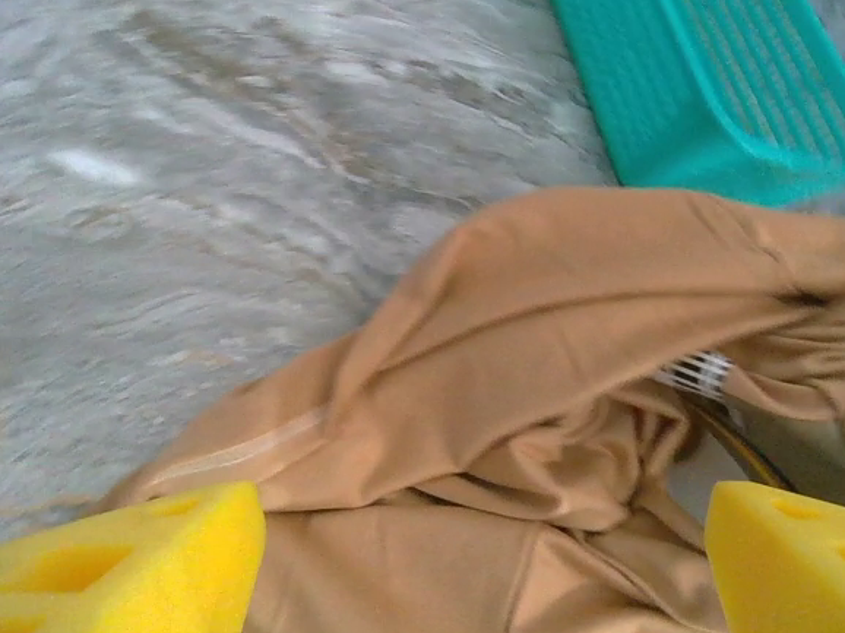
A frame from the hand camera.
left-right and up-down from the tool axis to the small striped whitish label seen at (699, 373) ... right: 8 centimeters; down: 4 centimeters
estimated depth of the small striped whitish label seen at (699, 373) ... 21 centimeters
